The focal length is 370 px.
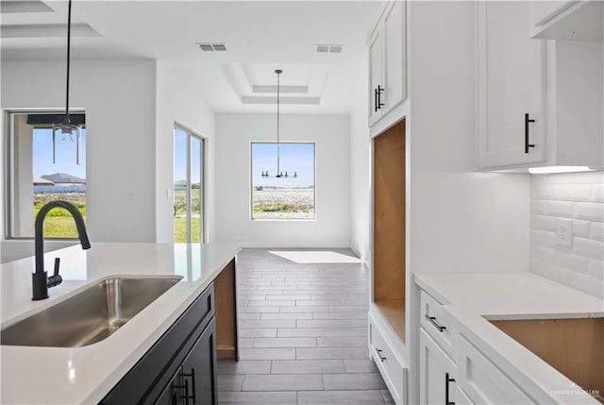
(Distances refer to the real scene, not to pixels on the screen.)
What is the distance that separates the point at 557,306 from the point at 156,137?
4075mm

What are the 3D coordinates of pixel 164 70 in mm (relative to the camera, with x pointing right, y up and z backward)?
(-1662, 1599, -4523)

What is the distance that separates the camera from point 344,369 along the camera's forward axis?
103 inches

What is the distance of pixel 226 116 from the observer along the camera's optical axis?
25.6 ft

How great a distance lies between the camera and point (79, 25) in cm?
377

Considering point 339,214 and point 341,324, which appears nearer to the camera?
point 341,324

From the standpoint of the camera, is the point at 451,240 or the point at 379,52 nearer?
the point at 451,240

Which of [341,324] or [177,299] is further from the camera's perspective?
[341,324]

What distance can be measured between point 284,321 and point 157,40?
3030mm

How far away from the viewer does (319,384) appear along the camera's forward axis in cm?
242

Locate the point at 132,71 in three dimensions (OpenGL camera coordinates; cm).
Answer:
(-195, 151, -430)

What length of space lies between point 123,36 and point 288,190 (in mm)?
4840

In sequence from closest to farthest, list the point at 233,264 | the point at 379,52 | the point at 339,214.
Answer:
1. the point at 379,52
2. the point at 233,264
3. the point at 339,214

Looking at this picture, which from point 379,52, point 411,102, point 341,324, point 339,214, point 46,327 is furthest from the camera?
point 339,214

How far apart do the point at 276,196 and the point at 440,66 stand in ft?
21.0

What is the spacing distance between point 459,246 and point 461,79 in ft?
2.66

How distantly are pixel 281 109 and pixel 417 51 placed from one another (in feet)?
19.3

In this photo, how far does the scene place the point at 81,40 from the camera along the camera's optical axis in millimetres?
3791

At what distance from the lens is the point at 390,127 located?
2291 millimetres

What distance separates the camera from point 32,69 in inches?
172

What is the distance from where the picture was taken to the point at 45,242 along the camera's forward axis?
4453mm

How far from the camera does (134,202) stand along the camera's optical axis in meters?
4.31

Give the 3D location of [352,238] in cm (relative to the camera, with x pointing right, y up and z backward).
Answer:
(102, -72, -754)
